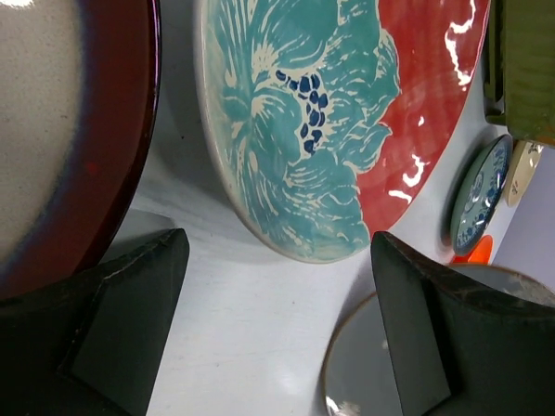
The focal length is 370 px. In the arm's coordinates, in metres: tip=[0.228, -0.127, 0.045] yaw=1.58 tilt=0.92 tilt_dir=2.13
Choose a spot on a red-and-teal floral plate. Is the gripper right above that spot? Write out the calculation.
Red-and-teal floral plate: at (391, 110)
Where the gripper would land: (274, 236)
Gap right in the image ≈ 0.113 m
Gap up in the image ≈ 0.031 m
Image right, in the arm's axes = (cos(yaw), sin(yaw)) = (cos(1.58), sin(1.58)) = (-0.009, 1.000)
Image up, in the arm's axes = (-sin(yaw), cos(yaw)) = (-1.000, -0.009)
Move = gap right * image right + gap up * image up = 0.113 * (-0.009, 1.000) + 0.031 * (-1.000, -0.009) = (-0.032, 0.113) m
Target = tip + move = (0.228, -0.127) + (-0.032, 0.113) = (0.196, -0.014) m
Length of the move = sqrt((-0.032)^2 + 0.113^2) = 0.117 m
Lined up (within 0.02 m)? 0.117 >= 0.02, so no
